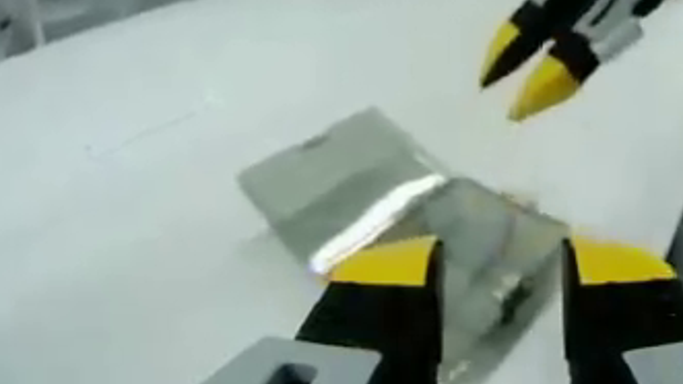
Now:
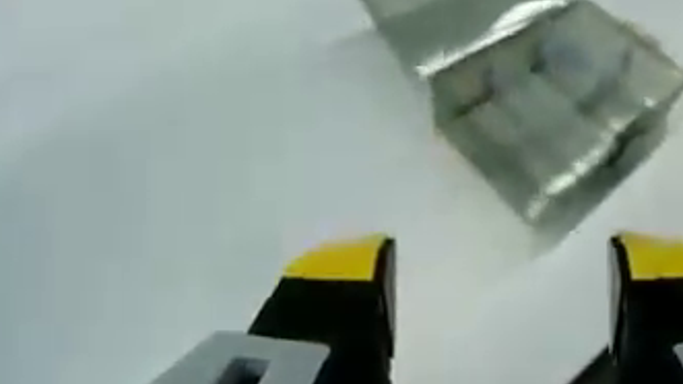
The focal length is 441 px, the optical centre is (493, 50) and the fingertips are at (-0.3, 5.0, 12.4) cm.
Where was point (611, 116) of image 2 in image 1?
[503, 276]
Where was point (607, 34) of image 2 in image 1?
[488, 205]
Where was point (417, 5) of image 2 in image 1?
[307, 203]
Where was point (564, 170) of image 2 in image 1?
[467, 333]
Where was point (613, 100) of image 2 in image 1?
[503, 262]
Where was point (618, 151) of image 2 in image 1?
[510, 311]
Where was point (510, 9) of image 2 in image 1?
[395, 194]
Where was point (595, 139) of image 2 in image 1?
[491, 300]
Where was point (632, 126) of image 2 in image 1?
[521, 285]
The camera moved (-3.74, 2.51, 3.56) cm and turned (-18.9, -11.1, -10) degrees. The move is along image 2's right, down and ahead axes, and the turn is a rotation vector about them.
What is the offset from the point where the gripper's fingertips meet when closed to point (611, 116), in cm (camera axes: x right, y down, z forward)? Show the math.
Same point in image 1: (503, 276)
Lens distortion: too large to triangulate
Estimated depth ≈ 30.2 cm
Right of the camera ≈ 8.4 cm
Down from the camera ≈ 4.7 cm
From the fingertips = (right, down, depth) − fingertips = (8.4, 4.7, 30.2) − (-0.3, 5.0, 12.4) = (8.7, -0.3, 17.8) cm
Would the fingertips close on that exact spot? no
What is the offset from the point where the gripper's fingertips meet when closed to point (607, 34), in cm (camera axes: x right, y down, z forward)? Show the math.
Same point in image 1: (488, 205)
Lens distortion: too large to triangulate
Estimated depth ≈ 35.3 cm
Right of the camera ≈ 9.4 cm
Down from the camera ≈ -1.4 cm
From the fingertips = (right, down, depth) − fingertips = (9.4, -1.4, 35.3) − (-0.3, 5.0, 12.4) = (9.7, -6.4, 22.9) cm
Would the fingertips close on that exact spot? no
